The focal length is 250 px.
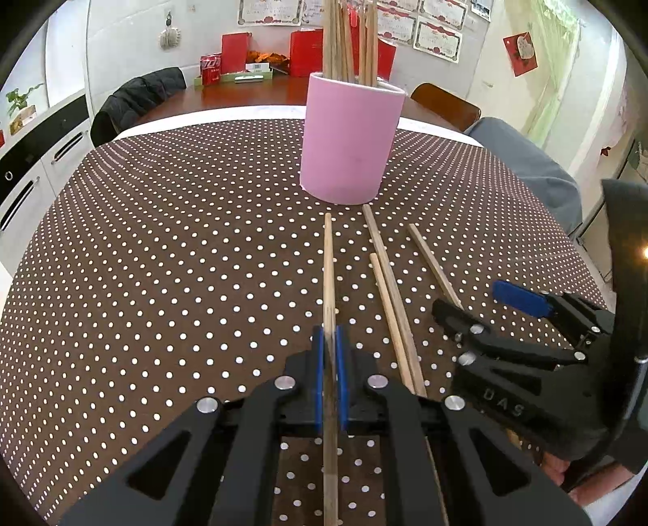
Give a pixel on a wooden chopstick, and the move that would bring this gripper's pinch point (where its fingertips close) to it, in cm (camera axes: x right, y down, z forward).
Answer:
[328,263], offset (0.2, -3.9, 2.2)

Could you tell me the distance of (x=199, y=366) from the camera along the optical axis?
111 mm

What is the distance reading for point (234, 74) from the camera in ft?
2.06

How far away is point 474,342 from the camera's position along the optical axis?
91mm

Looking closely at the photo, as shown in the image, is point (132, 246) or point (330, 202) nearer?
point (132, 246)

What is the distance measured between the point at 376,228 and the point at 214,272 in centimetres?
12.1

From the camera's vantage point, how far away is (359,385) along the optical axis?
0.08 metres

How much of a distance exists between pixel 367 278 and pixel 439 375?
7.7cm

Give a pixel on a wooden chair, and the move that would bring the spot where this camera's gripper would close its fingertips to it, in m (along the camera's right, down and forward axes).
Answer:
(446,105), offset (0.469, -0.682, 0.605)

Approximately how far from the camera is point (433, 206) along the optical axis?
0.749 feet

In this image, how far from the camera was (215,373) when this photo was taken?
4.36 inches

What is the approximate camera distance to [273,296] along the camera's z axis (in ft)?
0.47

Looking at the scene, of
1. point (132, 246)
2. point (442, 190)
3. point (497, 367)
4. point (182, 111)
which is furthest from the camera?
point (182, 111)

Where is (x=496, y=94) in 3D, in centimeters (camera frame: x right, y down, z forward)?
(113.0, -117.1, 104.7)

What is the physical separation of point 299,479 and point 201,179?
0.823 ft

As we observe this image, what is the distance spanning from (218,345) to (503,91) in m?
1.99

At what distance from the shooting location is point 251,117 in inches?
13.31

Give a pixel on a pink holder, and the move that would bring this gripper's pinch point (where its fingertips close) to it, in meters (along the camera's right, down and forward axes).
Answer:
(348,142), offset (0.017, -0.133, 0.042)

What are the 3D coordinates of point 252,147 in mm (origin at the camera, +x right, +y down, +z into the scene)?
(-88, -147, 262)

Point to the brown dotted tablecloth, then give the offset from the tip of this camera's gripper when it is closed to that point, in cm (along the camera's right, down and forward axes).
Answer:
(162, 263), offset (-11.4, -4.0, 1.7)

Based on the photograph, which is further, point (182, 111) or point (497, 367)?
point (182, 111)

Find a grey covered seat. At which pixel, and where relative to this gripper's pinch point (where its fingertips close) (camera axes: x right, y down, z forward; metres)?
[527,170], offset (0.501, -0.285, 0.302)
